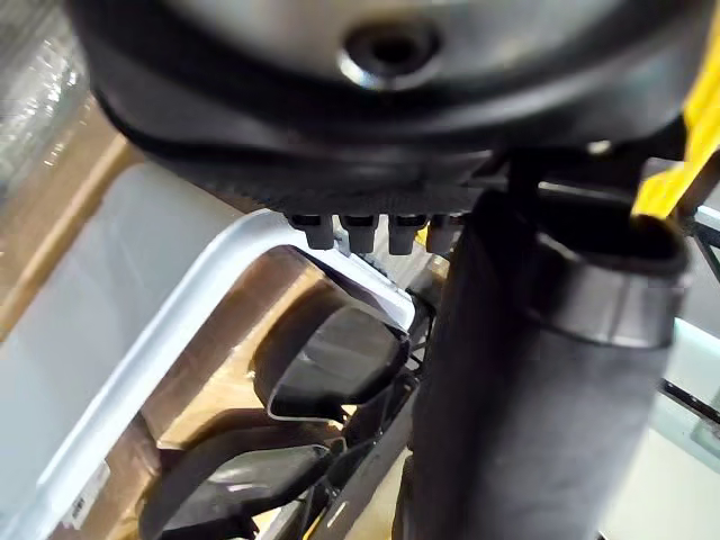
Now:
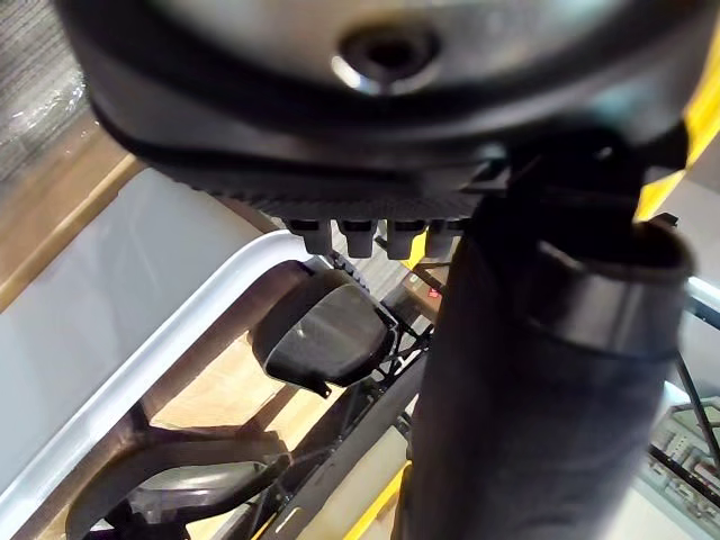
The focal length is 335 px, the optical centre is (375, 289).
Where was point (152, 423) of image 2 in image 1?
[160, 446]
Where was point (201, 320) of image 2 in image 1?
[191, 325]
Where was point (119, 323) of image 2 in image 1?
[110, 337]
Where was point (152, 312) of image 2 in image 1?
[139, 321]
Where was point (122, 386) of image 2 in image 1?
[115, 408]
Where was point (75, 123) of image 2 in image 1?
[54, 126]
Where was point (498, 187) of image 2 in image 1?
on the gripper
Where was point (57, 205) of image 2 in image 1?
[46, 216]
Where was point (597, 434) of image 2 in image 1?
moved
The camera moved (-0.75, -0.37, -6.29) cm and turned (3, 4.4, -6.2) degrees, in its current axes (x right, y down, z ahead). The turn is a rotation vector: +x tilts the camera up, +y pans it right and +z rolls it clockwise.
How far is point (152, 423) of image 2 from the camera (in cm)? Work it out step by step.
Same point in image 1: (160, 446)
Lens distortion: small
Corrected for the turn = (160, 446) rotated by (-3, -4.4, 6.2) degrees = (97, 450)
Disparity in x = 97 - 152 = -55 px
Pixels from centre = 97 - 375 = -278 px
Depth = (focal length * move right - pixels from centre * move ahead) / disparity = (335 * (-0.75) - (-278) * (-6.29)) / (-55) = (-251.25 - 1748.62) / (-55) = -1999.87 / (-55) = 36.4 cm
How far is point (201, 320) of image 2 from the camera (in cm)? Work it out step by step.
Same point in image 1: (191, 325)
Lens distortion: small
Corrected for the turn = (191, 325) rotated by (-3, -4.4, 6.2) degrees = (151, 322)
Disparity in x = 151 - 201 = -50 px
Pixels from centre = 151 - 375 = -224 px
Depth = (focal length * move right - pixels from centre * move ahead) / disparity = (335 * (-0.75) - (-224) * (-6.29)) / (-50) = (-251.25 - 1408.96) / (-50) = -1660.21 / (-50) = 33.2 cm
